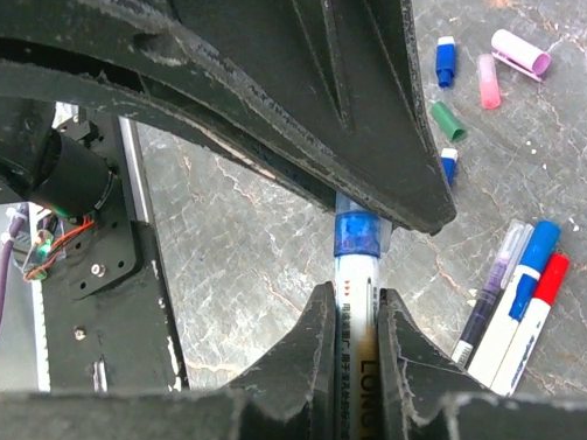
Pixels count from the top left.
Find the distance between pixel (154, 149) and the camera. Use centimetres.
48.1 cm
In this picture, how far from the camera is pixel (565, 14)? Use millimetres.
345 mm
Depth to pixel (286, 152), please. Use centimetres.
11.4 cm
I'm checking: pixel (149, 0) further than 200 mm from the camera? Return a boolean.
false
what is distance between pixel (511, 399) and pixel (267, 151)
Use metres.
0.096 m
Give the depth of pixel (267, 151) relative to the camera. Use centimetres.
12.2 cm
